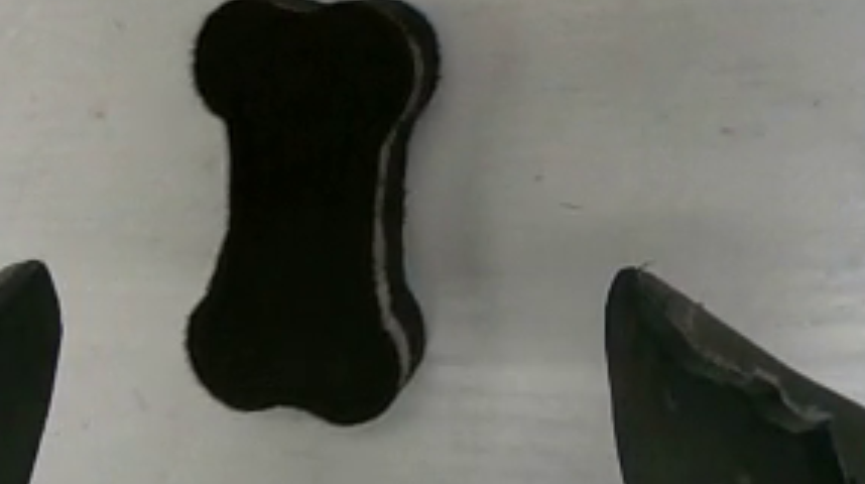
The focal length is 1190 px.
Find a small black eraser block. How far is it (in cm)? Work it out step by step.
Location: (306, 319)
Edges: (304, 408), (318, 3)
Apparent size = √((318 - 304)² + (408 - 3)²) = 405 px
True size ≈ 6.9 cm
Distance = focal length × true size / apparent size = 1190 × 6.9 / 405 = 20.3 cm
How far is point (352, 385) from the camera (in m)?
0.201
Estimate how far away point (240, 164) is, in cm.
19.9
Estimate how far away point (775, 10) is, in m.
0.192
